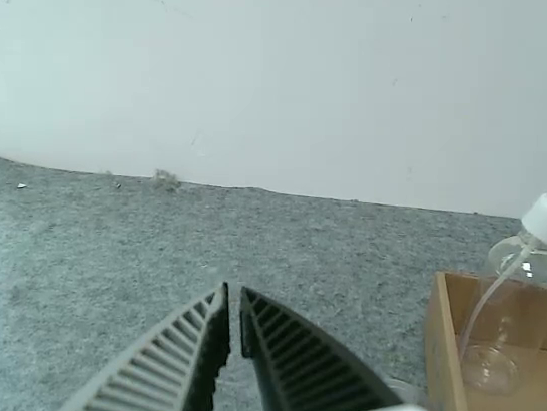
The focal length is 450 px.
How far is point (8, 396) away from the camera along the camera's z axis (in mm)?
261

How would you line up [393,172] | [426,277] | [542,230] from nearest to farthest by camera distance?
[542,230], [426,277], [393,172]

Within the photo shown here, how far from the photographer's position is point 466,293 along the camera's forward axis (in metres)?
0.292

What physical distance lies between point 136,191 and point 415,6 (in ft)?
1.063

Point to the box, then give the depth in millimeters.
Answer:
[447,356], 238 millimeters

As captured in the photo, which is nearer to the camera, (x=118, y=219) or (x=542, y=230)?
(x=542, y=230)

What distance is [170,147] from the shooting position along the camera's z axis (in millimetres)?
494

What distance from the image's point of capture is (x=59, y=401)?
0.856 feet

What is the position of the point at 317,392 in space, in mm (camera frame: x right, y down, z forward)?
(8, 36, 86)

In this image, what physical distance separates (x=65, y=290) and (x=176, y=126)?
0.209 m

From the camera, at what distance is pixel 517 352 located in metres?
0.273

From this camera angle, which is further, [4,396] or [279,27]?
[279,27]

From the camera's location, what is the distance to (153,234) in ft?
1.367

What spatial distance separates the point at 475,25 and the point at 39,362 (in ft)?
1.395

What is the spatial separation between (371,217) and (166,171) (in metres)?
0.230

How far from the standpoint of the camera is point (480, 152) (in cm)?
44.8

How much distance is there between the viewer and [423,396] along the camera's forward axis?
272 mm

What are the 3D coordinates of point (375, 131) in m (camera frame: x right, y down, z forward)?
(0.102, -0.073, 0.453)
